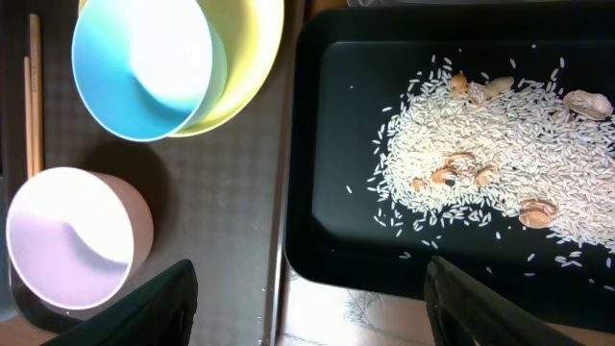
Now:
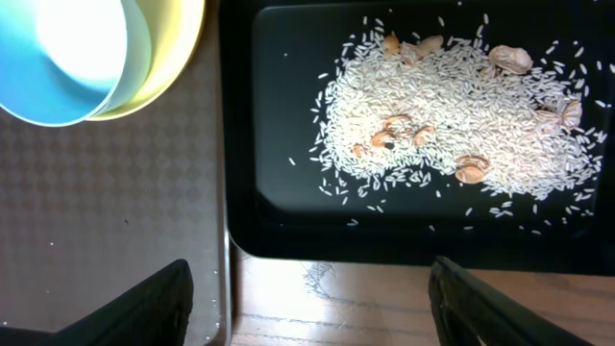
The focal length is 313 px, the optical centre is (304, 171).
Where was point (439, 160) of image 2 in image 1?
[502, 201]
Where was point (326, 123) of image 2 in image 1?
[386, 155]
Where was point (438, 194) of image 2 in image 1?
[498, 236]
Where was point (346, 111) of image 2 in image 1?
[408, 145]
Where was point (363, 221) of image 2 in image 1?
[416, 255]
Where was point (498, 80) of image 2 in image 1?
[572, 125]
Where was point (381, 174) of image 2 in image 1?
[438, 210]
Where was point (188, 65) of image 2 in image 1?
[260, 91]
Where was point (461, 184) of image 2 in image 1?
[524, 227]
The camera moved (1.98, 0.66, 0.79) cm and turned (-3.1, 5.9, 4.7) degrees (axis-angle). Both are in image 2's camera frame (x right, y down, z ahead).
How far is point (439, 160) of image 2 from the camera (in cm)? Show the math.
Same point in image 1: (502, 201)
Lens distortion: small
Corrected for the turn = (502, 201) rotated by (3.1, -5.9, -4.7) degrees = (460, 169)
Parallax in x = 460 - 439 = 21 px
Pixels from centre = 460 - 304 = 156 px
Depth = (focal length × move right - pixels from centre × move ahead) / parallax = (313 × 1.98 - 156 × 0.79) / 21 = (619.74 - 123.24) / 21 = 496.5 / 21 = 23.6 cm
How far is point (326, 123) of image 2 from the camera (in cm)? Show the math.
Same point in image 1: (386, 155)
Lens distortion: small
Corrected for the turn = (386, 155) rotated by (3.1, -5.9, -4.7) degrees = (350, 133)
Parallax in x = 350 - 326 = 24 px
Pixels from centre = 350 - 304 = 46 px
Depth = (focal length × move right - pixels from centre × move ahead) / parallax = (313 × 1.98 - 46 × 0.79) / 24 = (619.74 - 36.34) / 24 = 583.4 / 24 = 24.3 cm
